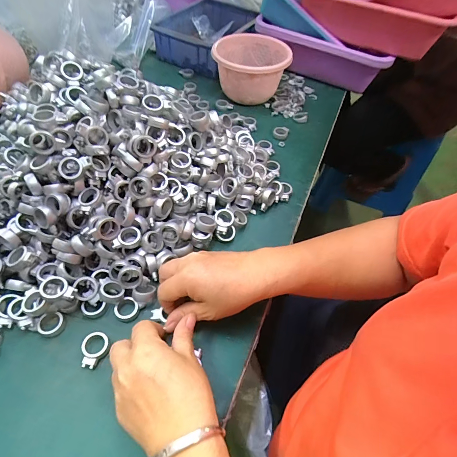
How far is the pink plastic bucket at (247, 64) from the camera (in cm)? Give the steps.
Edge pixels: (211, 54), (292, 54)
Real span ≈ 15.6 cm
Span in the image = 292 - 211 = 81 px
Focal length ≈ 310 px
Depth = focal length × real span / span in the image = 310 × 15.6 / 81 = 59.7 cm
